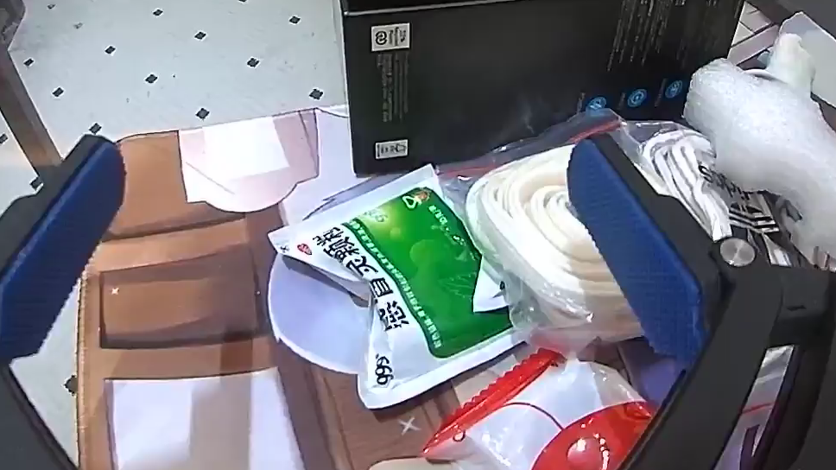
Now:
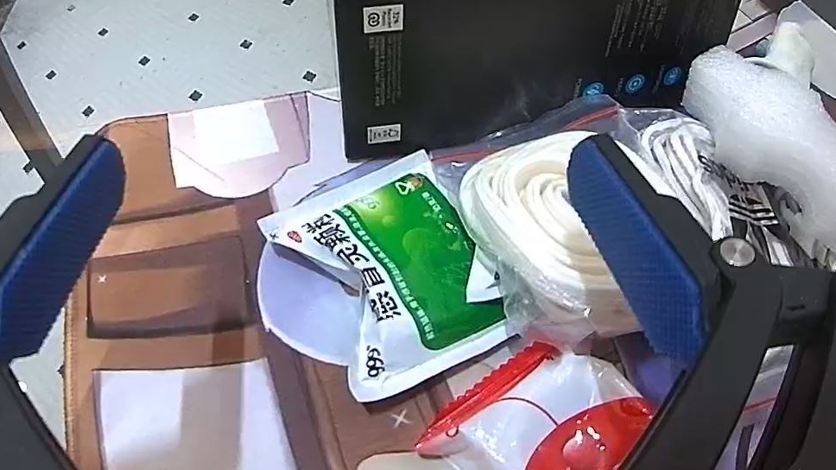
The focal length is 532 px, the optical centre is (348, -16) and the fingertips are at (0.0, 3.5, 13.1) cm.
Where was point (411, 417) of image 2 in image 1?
[419, 423]
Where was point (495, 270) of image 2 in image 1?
[501, 280]
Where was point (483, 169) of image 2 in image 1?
[488, 183]
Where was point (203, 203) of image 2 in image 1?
[214, 217]
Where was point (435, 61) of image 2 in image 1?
[441, 78]
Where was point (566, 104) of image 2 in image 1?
[569, 119]
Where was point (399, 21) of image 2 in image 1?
[406, 39]
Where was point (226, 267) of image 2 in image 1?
[236, 279]
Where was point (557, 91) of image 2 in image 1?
[561, 105]
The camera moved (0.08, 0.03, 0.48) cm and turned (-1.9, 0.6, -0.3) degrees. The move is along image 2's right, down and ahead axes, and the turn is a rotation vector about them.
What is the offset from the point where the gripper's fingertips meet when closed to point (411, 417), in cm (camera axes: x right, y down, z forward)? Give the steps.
Match in image 1: (419, 423)
Lens distortion: too large to triangulate
Estimated depth ≈ 11.4 cm
Right of the camera ≈ 1.8 cm
Down from the camera ≈ 12.4 cm
Offset = (right, down, depth) - fingertips = (1.8, 12.4, 11.4) - (0.0, 3.5, 13.1) = (1.8, 8.9, -1.7) cm
If I closed now, would that point be between the fingertips? no
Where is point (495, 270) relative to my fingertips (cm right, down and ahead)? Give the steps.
Match in image 1: (501, 280)
Lens distortion: too large to triangulate
Estimated depth ≈ 14.1 cm
Right of the camera ≈ 4.5 cm
Down from the camera ≈ 8.7 cm
Offset = (right, down, depth) - fingertips = (4.5, 8.7, 14.1) - (0.0, 3.5, 13.1) = (4.5, 5.2, 1.0) cm
If I closed now, would that point be between the fingertips? no
